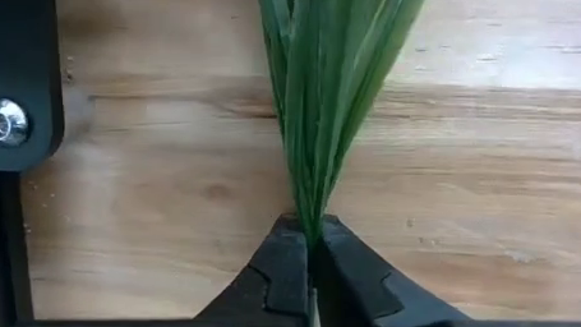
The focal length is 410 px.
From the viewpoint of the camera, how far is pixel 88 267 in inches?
4.38

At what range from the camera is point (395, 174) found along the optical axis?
10.1 cm

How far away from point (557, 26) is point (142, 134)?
98 millimetres

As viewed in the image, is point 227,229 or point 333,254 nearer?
point 333,254

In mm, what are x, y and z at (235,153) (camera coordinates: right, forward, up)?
(-14, 102, 2)

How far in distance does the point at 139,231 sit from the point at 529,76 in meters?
0.102

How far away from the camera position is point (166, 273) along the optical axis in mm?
110

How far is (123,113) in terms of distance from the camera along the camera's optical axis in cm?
10.1

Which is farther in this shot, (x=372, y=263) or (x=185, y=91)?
(x=185, y=91)

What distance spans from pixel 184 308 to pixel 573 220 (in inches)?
3.98

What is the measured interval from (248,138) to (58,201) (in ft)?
0.179

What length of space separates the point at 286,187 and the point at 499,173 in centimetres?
5.1

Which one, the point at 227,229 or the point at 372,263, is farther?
the point at 227,229

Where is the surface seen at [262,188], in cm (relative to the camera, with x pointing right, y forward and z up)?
(-0.7, 10.3, -0.6)

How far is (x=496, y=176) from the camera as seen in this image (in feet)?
0.326

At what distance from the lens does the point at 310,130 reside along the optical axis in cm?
9.5

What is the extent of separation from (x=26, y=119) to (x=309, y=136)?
0.058 meters

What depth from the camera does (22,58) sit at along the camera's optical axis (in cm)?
7.6

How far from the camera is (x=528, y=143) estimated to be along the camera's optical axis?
0.097m

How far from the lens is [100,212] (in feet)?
0.353

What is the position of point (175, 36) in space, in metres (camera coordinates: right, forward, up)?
(-0.027, 0.096, 0.030)
